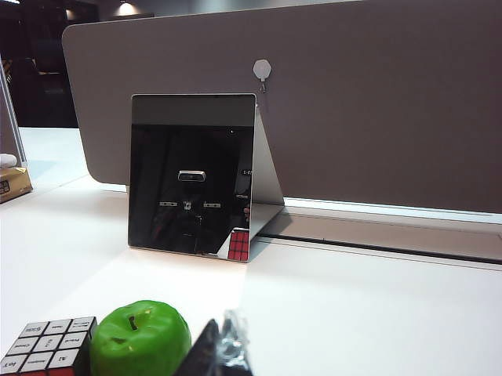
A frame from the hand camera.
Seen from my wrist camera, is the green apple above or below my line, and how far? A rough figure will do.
Nudge it 15 cm down.

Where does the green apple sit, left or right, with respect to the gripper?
For the green apple, it's left.

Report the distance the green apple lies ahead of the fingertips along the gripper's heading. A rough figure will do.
Looks like 10 cm.

